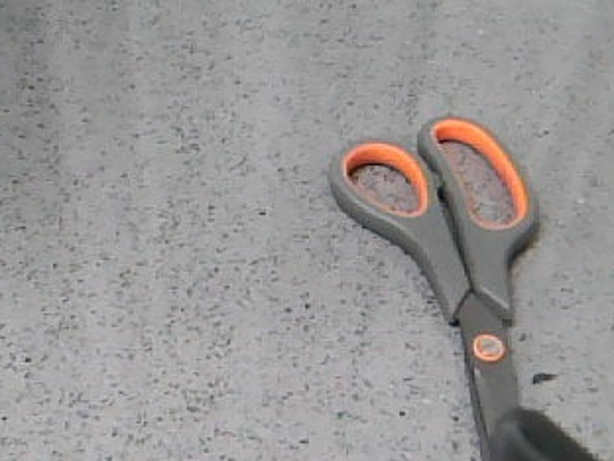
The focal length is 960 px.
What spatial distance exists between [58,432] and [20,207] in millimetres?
104

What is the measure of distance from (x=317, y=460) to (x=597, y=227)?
0.155 m

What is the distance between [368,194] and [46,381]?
0.489ft

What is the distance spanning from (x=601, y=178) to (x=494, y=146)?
47 mm

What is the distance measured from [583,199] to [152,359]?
18.8 centimetres

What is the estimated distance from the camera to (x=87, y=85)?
0.427m

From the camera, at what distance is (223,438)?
0.312 m

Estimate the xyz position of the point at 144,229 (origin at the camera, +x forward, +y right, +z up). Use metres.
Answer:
(0.371, -0.063, 0.000)

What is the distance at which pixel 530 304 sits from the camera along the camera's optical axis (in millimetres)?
361

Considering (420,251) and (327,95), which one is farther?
(327,95)

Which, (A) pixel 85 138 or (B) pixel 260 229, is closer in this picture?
(B) pixel 260 229

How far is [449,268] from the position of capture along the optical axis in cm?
35.6

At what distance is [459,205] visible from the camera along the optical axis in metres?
0.377

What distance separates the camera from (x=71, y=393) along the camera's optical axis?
31.8 cm

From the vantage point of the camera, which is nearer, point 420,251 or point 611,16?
point 420,251

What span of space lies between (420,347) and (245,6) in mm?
215

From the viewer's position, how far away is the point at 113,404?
12.46 inches

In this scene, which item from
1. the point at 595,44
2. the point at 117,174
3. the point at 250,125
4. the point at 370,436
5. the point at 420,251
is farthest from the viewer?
the point at 595,44

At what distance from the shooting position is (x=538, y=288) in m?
0.366

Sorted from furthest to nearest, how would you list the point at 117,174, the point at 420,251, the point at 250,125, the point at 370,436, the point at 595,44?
the point at 595,44, the point at 250,125, the point at 117,174, the point at 420,251, the point at 370,436

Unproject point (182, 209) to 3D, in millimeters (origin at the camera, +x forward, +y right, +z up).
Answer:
(379, -50, 8)

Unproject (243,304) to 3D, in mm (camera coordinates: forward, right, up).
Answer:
(349, -23, -27)

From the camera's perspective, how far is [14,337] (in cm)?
33.1
